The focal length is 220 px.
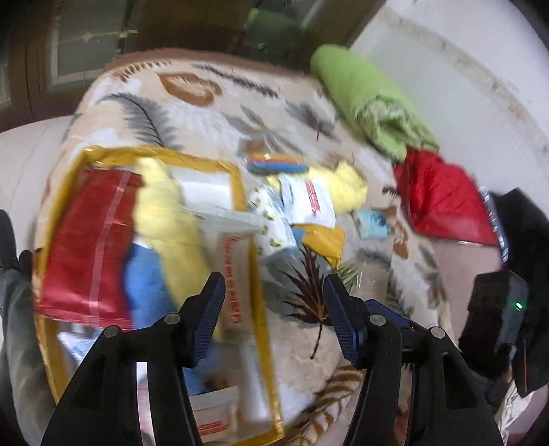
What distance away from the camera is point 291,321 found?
22.3cm

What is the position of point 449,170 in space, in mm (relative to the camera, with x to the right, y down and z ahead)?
(465, -143, 430)

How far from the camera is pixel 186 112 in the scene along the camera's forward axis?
294 millimetres

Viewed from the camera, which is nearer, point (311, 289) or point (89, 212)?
point (89, 212)

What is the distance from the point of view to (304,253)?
27.8 centimetres

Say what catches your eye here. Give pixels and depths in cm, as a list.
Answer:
- red pouch (89, 242): 12.4 cm
- yellow-rimmed bag (237, 178): 23.5 cm
- blue cloth (145, 281): 13.4 cm
- yellow towel (167, 213): 15.5 cm

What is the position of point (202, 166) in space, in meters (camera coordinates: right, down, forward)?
(-0.081, -0.064, 0.229)

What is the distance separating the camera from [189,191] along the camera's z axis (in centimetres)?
23.2

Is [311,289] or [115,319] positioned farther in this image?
[311,289]

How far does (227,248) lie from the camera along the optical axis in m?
0.185

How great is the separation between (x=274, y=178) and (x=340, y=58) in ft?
1.843

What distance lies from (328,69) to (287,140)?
405 mm

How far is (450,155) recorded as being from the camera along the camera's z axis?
59.6cm

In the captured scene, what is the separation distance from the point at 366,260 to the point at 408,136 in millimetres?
424

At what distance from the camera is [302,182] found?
0.895 feet

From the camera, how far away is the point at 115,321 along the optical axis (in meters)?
0.110

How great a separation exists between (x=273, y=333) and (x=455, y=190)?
52.3cm
